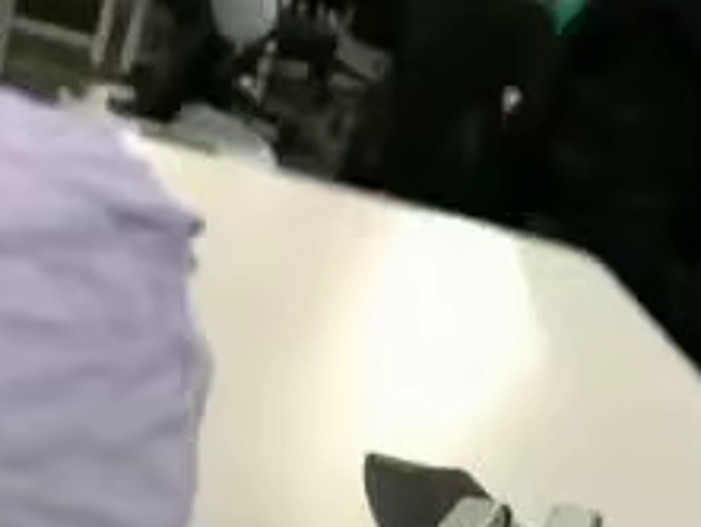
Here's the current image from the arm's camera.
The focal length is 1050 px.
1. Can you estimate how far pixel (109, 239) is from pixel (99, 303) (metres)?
0.064 metres.
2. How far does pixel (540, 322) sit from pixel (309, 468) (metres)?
0.249 metres.
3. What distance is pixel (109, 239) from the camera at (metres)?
0.493 metres.
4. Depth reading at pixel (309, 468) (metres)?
0.384 metres.
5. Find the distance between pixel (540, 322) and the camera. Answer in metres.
0.599 metres.
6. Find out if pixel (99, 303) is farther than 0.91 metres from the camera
No.
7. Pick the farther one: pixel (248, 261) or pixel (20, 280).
Pixel (248, 261).
